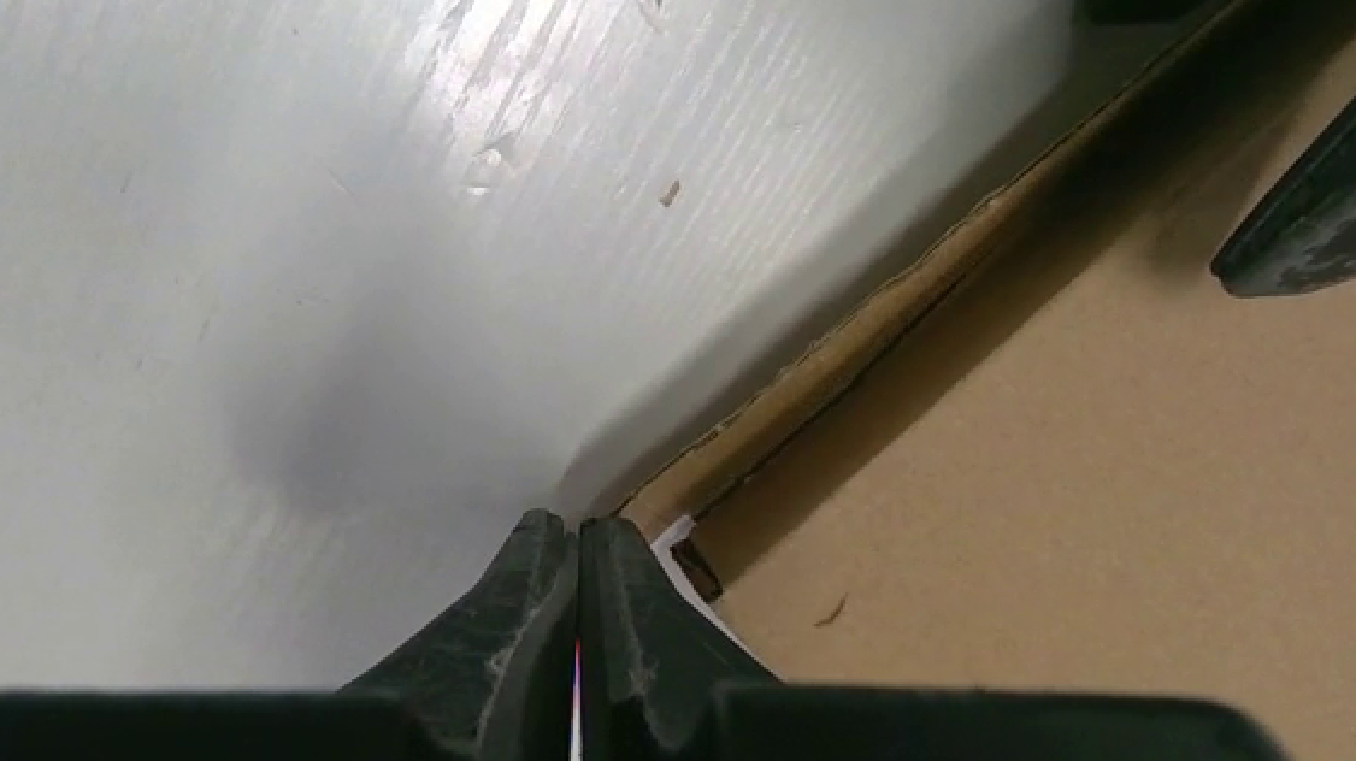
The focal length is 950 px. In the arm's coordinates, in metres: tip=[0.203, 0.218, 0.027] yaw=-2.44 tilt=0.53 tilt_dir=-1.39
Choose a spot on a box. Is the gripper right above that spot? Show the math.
Box: pixel (1068, 468)
Spot straight below the gripper: (555, 487)
Gap right in the image ≈ 0.074 m
Gap up in the image ≈ 0.011 m
Image right, in the arm's axes = (cos(yaw), sin(yaw)) = (cos(-2.44), sin(-2.44)) = (-0.764, -0.645)
Image up, in the arm's axes = (-sin(yaw), cos(yaw)) = (0.645, -0.764)
Move = gap right · image right + gap up · image up = 0.074 · (-0.764, -0.645) + 0.011 · (0.645, -0.764) = (-0.049, -0.056) m
Goal = tip + move = (0.203, 0.218) + (-0.049, -0.056) = (0.154, 0.162) m
Distance to move = √((-0.049)² + (-0.056)²) = 0.074 m
Lined up (within 0.02 m)? 0.074 ≥ 0.02, so no
